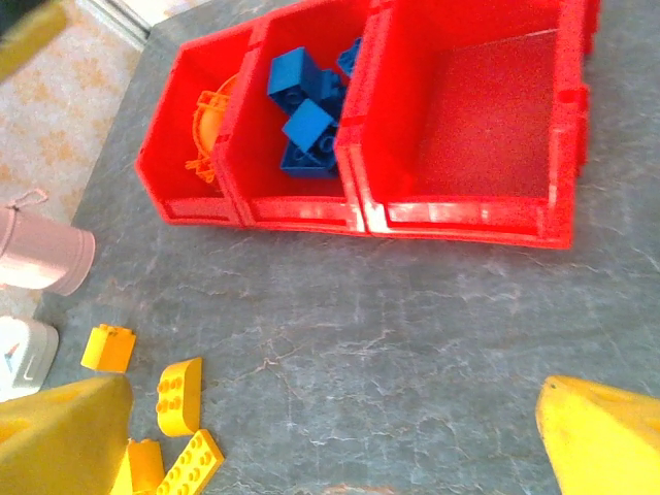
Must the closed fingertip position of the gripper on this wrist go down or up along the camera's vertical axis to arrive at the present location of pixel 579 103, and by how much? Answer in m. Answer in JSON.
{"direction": "up", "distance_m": 0.099}

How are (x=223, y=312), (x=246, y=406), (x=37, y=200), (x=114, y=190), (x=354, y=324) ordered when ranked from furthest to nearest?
1. (x=114, y=190)
2. (x=37, y=200)
3. (x=223, y=312)
4. (x=246, y=406)
5. (x=354, y=324)

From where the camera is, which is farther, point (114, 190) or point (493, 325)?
point (114, 190)

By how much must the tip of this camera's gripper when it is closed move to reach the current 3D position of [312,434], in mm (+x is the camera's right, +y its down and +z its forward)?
(-15, 99, 189)

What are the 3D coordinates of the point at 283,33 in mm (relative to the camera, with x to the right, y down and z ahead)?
(-44, -179, 341)

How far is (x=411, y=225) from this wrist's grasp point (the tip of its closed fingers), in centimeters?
17.5

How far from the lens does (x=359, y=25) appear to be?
31.9cm

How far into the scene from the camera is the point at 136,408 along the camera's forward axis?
38.9cm

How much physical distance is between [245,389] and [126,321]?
0.199 metres

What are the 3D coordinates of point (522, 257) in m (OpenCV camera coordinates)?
(0.116, 0.008, 0.247)

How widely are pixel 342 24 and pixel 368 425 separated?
30.2cm

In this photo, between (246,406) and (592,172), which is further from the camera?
(246,406)

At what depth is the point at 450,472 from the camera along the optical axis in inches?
9.06

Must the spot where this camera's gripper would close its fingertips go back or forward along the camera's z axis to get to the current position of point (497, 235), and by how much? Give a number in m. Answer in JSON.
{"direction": "forward", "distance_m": 0.134}

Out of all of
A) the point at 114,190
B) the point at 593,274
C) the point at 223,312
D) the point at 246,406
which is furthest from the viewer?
the point at 114,190

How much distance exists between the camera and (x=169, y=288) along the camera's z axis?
0.422 metres

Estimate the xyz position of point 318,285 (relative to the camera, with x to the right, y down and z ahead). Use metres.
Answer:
(-0.013, 0.033, 0.322)

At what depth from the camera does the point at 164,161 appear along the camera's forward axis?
0.397m

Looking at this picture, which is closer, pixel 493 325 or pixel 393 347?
pixel 493 325

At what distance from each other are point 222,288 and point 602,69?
34.1 centimetres

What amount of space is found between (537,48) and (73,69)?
70.3cm

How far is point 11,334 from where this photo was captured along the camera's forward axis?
49.8 cm

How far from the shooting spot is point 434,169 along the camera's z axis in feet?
0.973

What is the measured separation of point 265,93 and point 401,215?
6.59 inches

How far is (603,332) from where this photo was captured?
0.699 feet

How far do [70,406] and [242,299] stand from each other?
0.946ft

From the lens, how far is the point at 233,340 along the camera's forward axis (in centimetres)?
35.0
